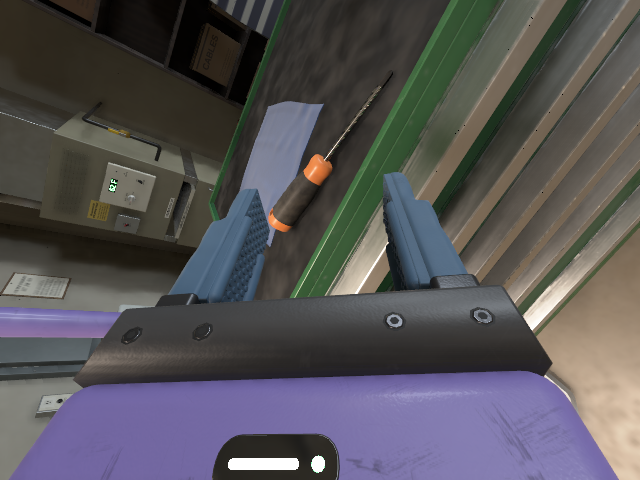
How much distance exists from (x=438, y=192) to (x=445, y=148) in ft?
0.130

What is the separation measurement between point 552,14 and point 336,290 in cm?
29.2

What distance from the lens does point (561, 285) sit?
614 millimetres

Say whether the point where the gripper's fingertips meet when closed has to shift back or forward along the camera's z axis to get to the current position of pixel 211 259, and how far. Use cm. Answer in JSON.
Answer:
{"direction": "back", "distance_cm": 5.0}

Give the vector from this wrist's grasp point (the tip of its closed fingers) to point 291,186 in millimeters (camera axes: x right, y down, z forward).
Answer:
(-33, -41, 166)

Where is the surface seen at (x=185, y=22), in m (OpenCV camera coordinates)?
(-0.981, -1.587, 2.072)

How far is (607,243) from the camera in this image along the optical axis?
57.1cm

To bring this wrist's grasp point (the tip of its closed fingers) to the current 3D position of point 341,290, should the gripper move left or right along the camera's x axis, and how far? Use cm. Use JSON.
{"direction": "right", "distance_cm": 2.2}

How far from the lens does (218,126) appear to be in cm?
253.7

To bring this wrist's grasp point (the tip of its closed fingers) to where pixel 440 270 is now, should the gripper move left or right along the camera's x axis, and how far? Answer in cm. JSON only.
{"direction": "right", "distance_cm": 3.4}

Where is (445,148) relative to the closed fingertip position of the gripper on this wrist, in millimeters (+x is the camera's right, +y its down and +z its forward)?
(106, -59, 89)

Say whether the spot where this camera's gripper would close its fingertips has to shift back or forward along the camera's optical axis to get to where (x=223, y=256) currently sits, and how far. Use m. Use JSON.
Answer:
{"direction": "back", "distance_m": 0.048}

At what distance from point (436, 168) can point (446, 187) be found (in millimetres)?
79

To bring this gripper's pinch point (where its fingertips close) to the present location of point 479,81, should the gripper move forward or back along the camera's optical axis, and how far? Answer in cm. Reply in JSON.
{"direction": "forward", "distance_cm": 7.7}

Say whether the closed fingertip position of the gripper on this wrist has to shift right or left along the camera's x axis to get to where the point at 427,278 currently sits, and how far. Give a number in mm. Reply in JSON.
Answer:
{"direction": "right", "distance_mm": 30}

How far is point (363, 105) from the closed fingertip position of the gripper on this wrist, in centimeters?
17.0

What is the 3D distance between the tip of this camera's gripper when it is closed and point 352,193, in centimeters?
11.7

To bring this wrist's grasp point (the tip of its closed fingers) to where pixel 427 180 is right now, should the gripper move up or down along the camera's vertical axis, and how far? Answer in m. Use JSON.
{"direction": "up", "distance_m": 0.033}

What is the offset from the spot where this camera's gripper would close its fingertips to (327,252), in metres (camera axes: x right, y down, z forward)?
(0.006, 0.032, 0.136)

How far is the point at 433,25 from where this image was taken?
0.239m
